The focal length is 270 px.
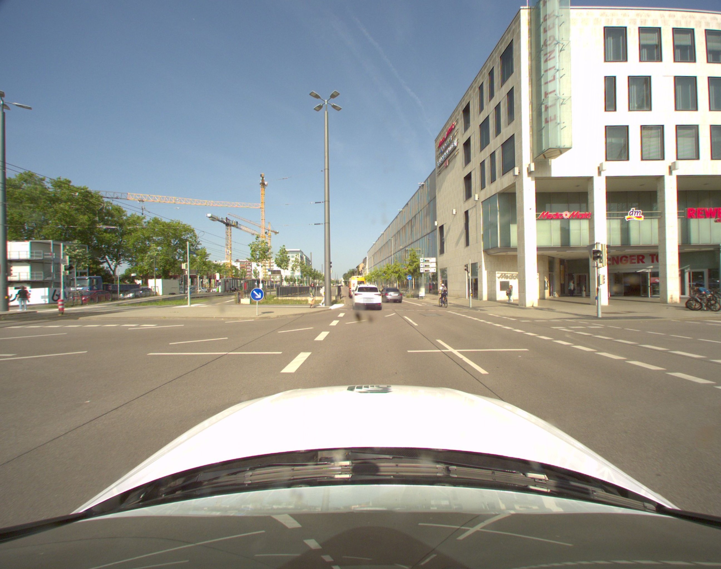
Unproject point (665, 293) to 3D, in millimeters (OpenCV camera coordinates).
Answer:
(21585, 783, 19438)

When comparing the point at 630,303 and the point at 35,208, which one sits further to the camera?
the point at 35,208

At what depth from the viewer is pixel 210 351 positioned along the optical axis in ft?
21.6

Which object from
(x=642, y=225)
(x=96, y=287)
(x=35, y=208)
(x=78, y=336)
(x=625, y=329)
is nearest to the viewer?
(x=78, y=336)

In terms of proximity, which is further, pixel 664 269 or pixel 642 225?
pixel 642 225

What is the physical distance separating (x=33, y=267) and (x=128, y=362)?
52611 millimetres

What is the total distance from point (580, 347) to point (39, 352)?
43.0ft

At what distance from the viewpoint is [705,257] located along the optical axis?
24.2 metres

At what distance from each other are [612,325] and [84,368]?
52.6 feet

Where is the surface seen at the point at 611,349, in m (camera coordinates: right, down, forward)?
(5.88, 1.58, 6.46)

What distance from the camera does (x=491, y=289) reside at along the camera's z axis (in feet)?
81.8

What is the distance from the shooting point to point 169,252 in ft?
203

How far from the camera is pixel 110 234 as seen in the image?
190 feet

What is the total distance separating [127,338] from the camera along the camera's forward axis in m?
8.06

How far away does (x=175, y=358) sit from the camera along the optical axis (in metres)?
5.92

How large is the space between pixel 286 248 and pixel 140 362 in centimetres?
3017

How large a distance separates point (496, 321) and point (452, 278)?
66.1 ft

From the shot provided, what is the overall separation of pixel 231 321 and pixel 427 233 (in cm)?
3412

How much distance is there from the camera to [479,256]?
25.3 metres

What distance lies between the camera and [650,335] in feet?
27.4

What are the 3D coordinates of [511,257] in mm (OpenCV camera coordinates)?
(13603, -2300, 25128)

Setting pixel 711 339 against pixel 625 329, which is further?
pixel 625 329

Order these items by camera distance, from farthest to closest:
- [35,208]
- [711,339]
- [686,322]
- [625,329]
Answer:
[35,208] → [686,322] → [625,329] → [711,339]
